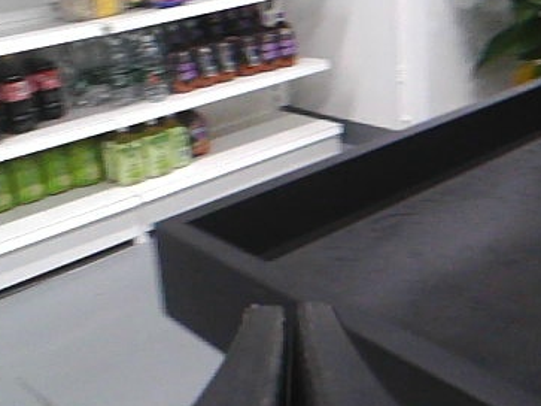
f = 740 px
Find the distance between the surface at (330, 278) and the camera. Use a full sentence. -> From the lens, the surface at (330, 278) is about 29.3 inches away.
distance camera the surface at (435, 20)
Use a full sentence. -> The range from the camera to the surface at (435, 20) is 108.8 inches.
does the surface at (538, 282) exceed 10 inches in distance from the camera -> Yes
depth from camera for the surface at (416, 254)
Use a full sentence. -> Judging by eye, the surface at (416, 254) is 30.4 inches from the camera.
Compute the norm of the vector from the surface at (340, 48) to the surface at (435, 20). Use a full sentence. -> The surface at (340, 48) and the surface at (435, 20) are 16.4 inches apart.
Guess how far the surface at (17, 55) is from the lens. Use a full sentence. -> From where the picture was taken, the surface at (17, 55) is about 95.9 inches away.
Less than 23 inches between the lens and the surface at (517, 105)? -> No
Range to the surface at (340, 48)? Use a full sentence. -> From where the picture was taken, the surface at (340, 48) is about 118.0 inches away.
